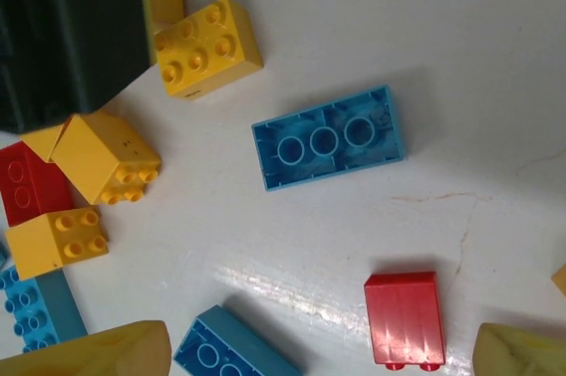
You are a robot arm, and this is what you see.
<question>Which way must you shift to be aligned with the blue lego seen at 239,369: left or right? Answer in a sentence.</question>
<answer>With respect to the fingers, the blue lego seen at 239,369 is located on the left.</answer>
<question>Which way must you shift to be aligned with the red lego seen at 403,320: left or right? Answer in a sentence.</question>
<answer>With respect to the fingers, the red lego seen at 403,320 is located on the right.</answer>
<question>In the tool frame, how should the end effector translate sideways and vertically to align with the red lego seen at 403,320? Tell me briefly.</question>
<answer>Shift 3.6 centimeters right and 5.3 centimeters down.</answer>
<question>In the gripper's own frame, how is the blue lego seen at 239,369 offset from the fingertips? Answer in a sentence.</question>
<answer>The gripper should go 4.1 centimeters left, 9.2 centimeters down and 6.9 centimeters forward.</answer>
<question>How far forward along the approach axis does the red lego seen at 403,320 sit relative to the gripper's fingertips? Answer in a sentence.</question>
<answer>The red lego seen at 403,320 lies ahead of the gripper tips, along the gripper axis, by 6.3 centimeters.</answer>
